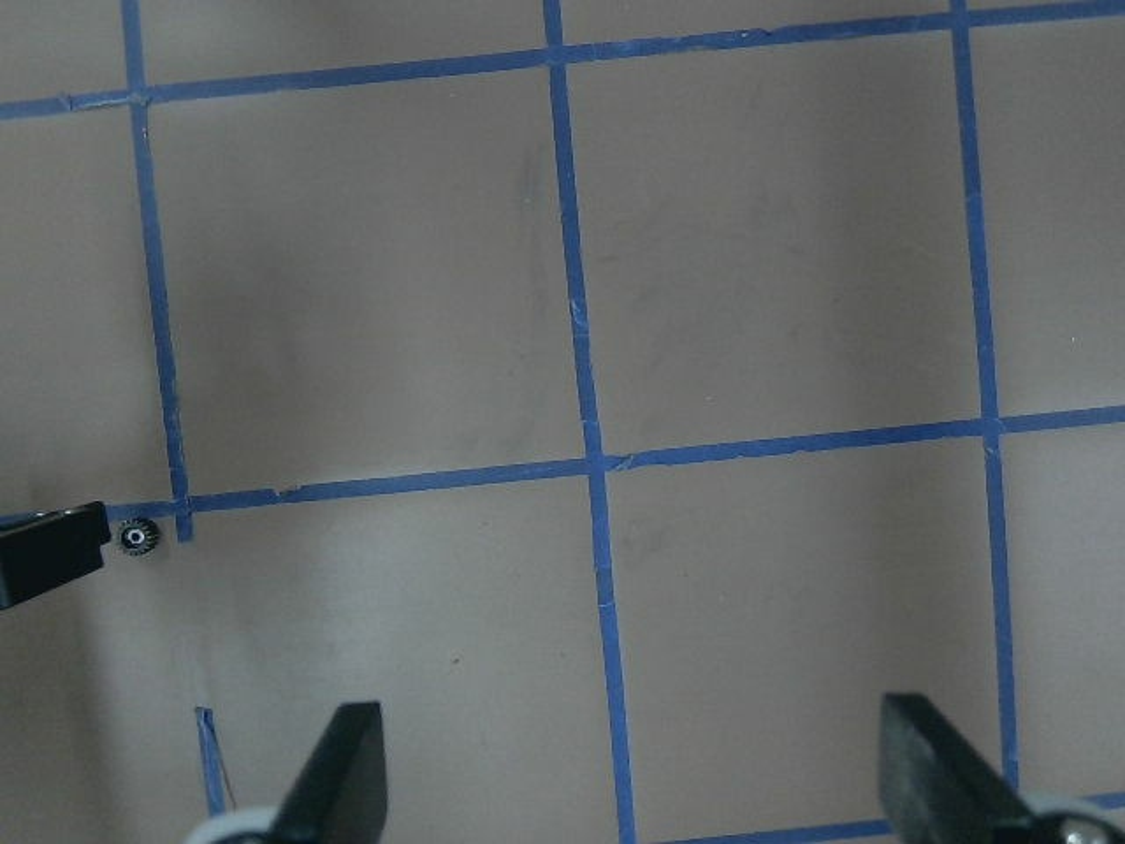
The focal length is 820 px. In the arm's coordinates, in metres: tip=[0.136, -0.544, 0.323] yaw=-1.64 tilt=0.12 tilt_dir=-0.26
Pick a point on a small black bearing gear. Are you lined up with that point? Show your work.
Small black bearing gear: at (137, 535)
Spot straight below the gripper: (580, 529)
Gap right in the picture ≈ -0.259 m
Gap up in the picture ≈ 0.003 m
Picture right, in the arm's axes = (cos(yaw), sin(yaw)) = (cos(-1.64), sin(-1.64)) = (-0.069, -0.998)
Picture up, in the arm's axes = (-sin(yaw), cos(yaw)) = (0.998, -0.069)
Move = gap right * picture right + gap up * picture up = -0.259 * (-0.069, -0.998) + 0.003 * (0.998, -0.069) = (0.021, 0.258) m
Goal = tip + move = (0.136, -0.544) + (0.021, 0.258) = (0.157, -0.286) m
Length of the move = sqrt(0.021^2 + 0.258^2) = 0.259 m
Lined up (within 0.02 m)? 0.259 >= 0.02, so no
